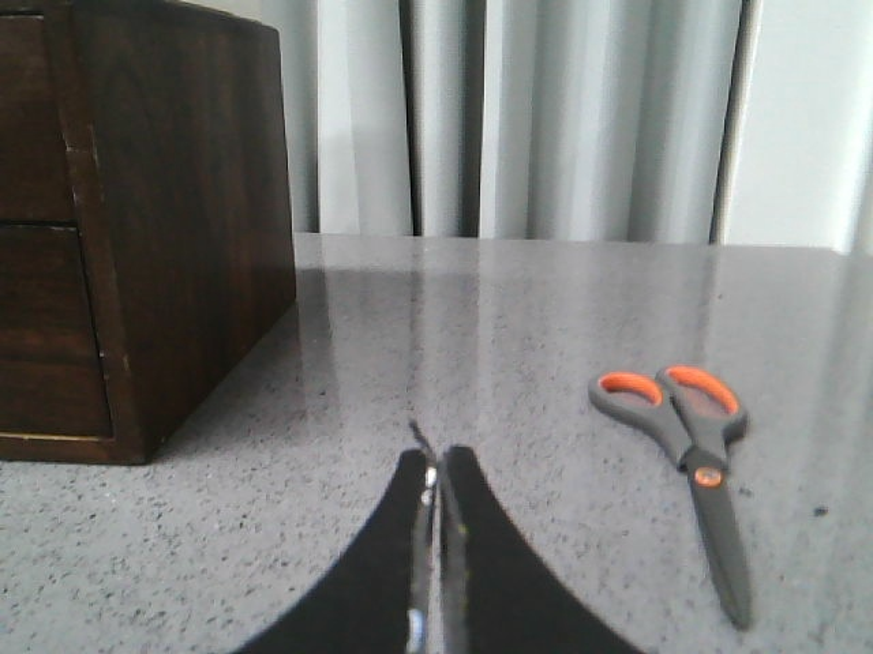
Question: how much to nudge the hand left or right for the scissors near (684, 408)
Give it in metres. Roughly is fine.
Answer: Close to 0.13 metres to the right.

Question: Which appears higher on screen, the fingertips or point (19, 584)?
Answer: In the shot, the fingertips appear higher than point (19, 584).

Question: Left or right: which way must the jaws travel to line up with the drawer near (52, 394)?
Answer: I'm going with left.

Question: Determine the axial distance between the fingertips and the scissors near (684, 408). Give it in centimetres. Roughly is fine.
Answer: 21 centimetres or so.

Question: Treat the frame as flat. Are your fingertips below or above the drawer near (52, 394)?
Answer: The fingertips appear below the drawer near (52, 394) in the frame.

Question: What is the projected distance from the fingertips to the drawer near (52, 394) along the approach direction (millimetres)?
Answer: Close to 175 millimetres.

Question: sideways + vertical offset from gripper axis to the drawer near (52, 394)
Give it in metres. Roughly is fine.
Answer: Shift 0.17 metres to the left and 0.07 metres down.

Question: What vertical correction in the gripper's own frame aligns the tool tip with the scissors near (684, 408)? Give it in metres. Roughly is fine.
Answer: Go 0.10 metres down.

